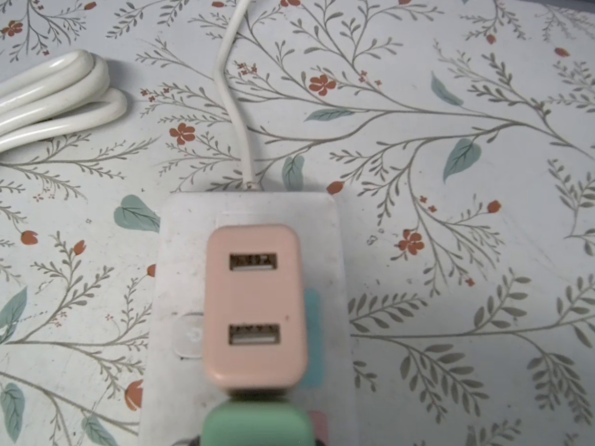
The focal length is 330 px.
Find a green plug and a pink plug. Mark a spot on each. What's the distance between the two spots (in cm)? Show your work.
Green plug: pixel (256, 437), depth: about 7.3 cm
Pink plug: pixel (253, 306), depth: about 8.2 cm
Offset across the image: about 2.7 cm
Depth offset = 8.2 - 7.3 = 0.9 cm
Distance = sqrt(offset across the image^2 + depth offset^2) = sqrt(2.7^2 + 0.9^2) = 2.8 cm
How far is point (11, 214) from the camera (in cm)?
17.6
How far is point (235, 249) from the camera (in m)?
0.088
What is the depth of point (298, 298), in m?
0.083
